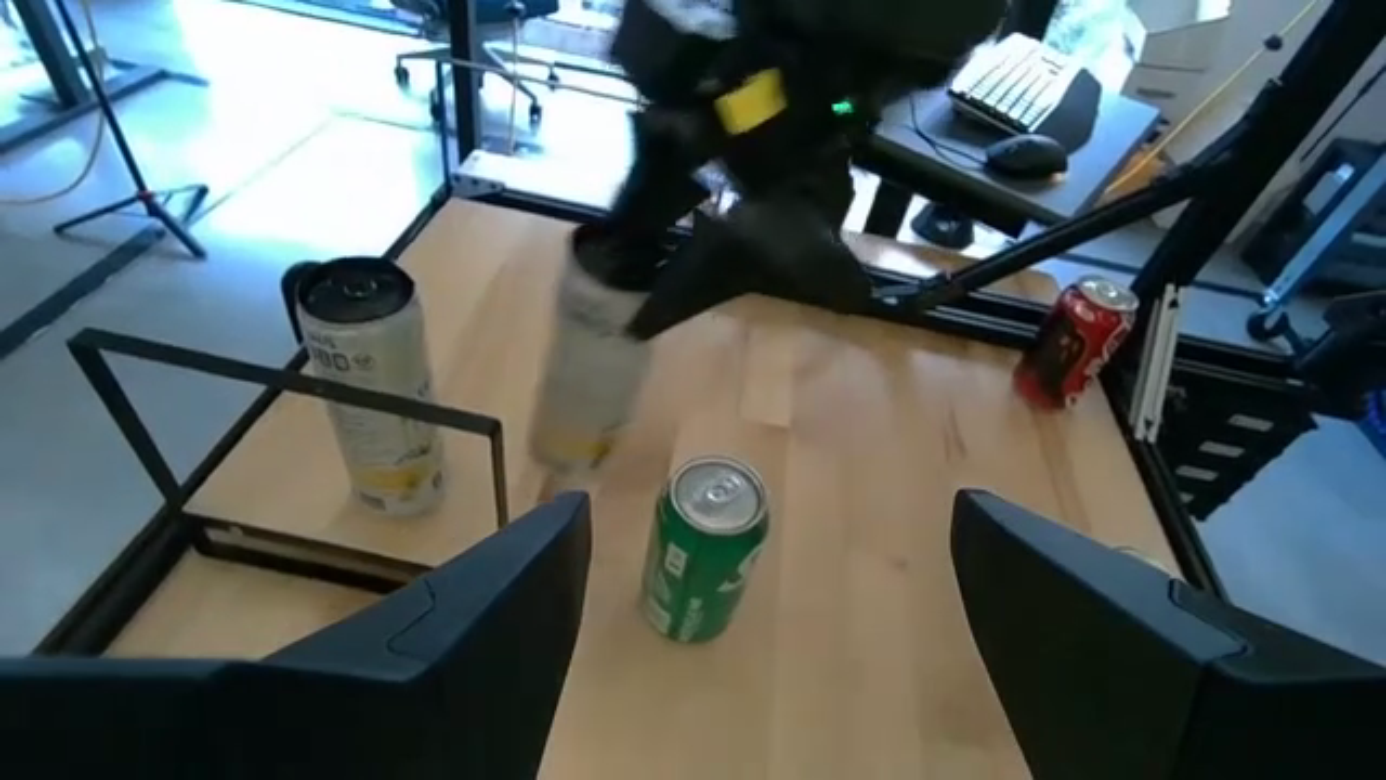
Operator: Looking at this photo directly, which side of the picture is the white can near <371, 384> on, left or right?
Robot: Left
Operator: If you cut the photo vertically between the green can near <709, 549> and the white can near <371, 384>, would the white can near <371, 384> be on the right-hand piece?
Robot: No
